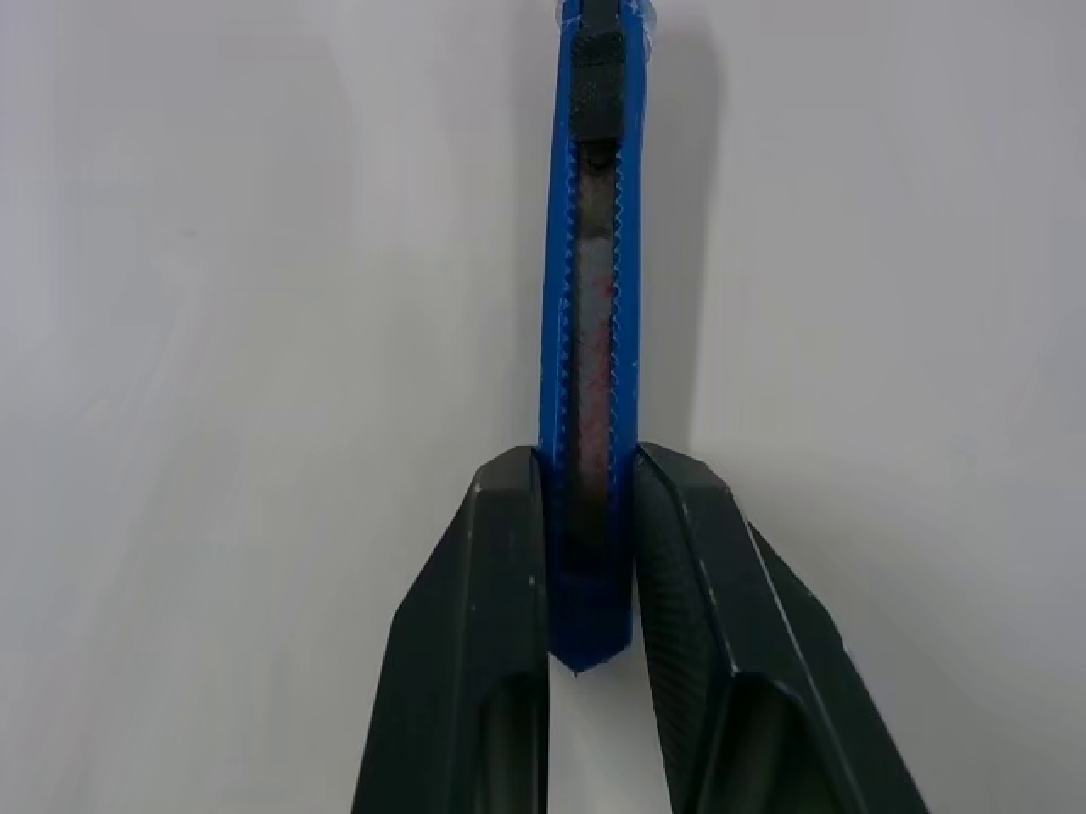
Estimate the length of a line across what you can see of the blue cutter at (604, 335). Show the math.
Real span ≈ 1.4 cm
Edge pixels: (542, 334), (639, 337)
Apparent span = √((639 - 542)² + (337 - 334)²) = 97 px
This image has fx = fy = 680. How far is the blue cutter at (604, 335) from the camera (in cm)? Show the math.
Distance from the camera = focal length × real span / apparent span = 680 × 1.4 / 97 = 9.8 cm
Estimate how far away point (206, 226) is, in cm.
11.9
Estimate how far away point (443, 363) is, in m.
0.105
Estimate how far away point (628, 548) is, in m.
0.090
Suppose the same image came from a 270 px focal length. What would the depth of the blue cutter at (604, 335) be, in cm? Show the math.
Distance from the camera = focal length × real span / apparent span = 270 × 1.4 / 97 = 3.9 cm
